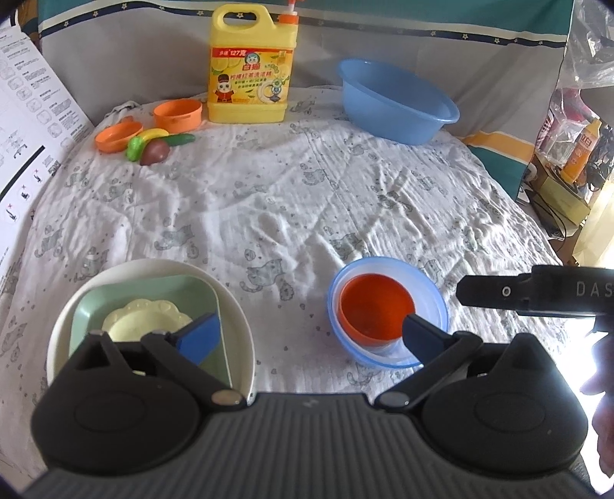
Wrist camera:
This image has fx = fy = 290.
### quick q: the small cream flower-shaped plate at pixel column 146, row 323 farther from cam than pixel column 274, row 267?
No

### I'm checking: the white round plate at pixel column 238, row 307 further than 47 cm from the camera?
No

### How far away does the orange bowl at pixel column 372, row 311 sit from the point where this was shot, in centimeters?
Somewhere near 24.7 cm.

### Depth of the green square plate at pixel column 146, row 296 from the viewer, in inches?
About 8.9 in.

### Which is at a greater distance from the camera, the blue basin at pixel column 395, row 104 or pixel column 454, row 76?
Pixel column 454, row 76.

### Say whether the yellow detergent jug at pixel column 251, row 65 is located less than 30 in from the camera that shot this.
Yes

